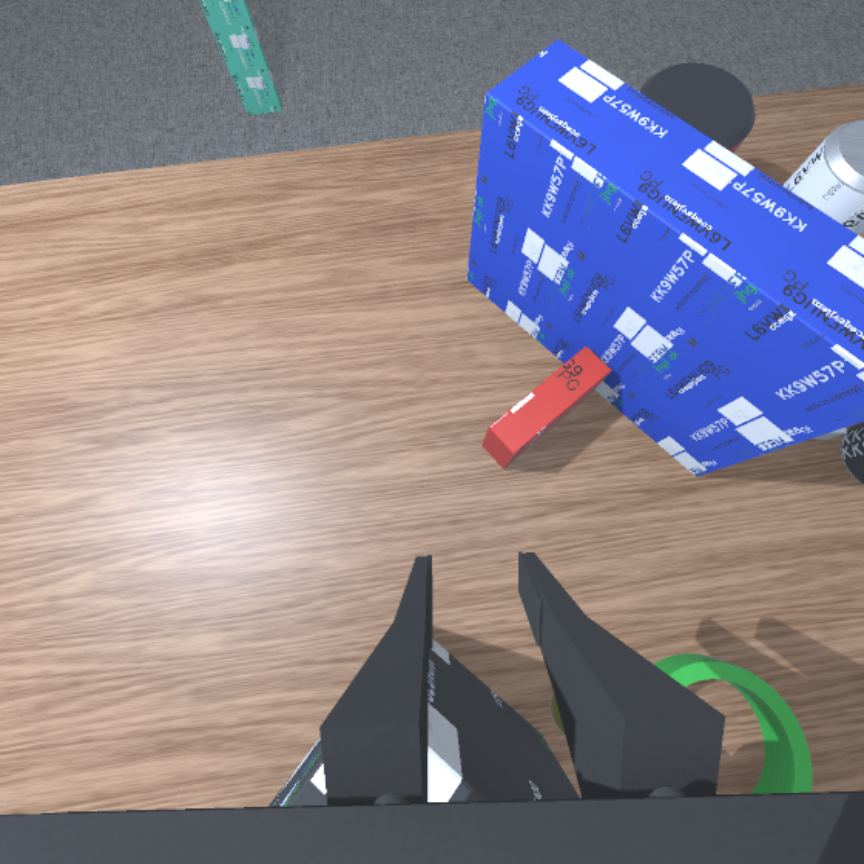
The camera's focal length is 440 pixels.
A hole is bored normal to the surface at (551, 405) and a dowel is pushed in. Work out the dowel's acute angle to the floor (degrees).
90 deg

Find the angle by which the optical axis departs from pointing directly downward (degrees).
17 deg

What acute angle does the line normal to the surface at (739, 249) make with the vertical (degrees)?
0 deg

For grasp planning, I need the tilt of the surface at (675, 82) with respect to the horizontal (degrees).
0 deg

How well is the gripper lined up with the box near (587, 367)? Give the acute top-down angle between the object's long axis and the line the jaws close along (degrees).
38 deg

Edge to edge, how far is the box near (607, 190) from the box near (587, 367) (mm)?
5mm

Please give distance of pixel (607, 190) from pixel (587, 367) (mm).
113mm

